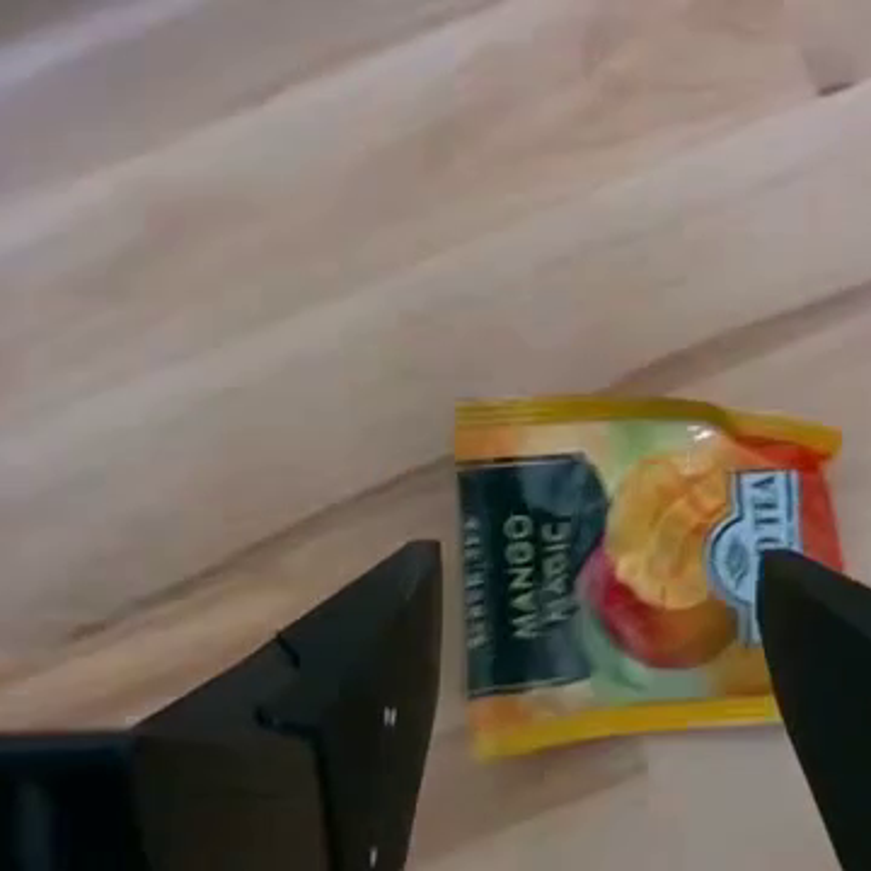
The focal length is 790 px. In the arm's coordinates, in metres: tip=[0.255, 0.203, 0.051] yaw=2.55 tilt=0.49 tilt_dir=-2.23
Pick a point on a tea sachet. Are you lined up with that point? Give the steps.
Tea sachet: pixel (642, 574)
Spot straight below the gripper: (587, 573)
Offset right in the picture ≈ 0.009 m
Offset up in the picture ≈ 0.000 m
Picture right, in the arm's axes = (cos(yaw), sin(yaw)) = (cos(2.55), sin(2.55)) = (-0.830, 0.558)
Picture up, in the arm's axes = (-sin(yaw), cos(yaw)) = (-0.558, -0.830)
Move = offset right * picture right + offset up * picture up = 0.009 * (-0.830, 0.558) + 0.000 * (-0.558, -0.830) = (-0.007, 0.005) m
Goal = tip + move = (0.255, 0.203) + (-0.007, 0.005) = (0.248, 0.208) m
Length of the move = sqrt((-0.007)^2 + 0.005^2) = 0.009 m
Lined up (within 0.02 m)? 0.009 < 0.02, so yes
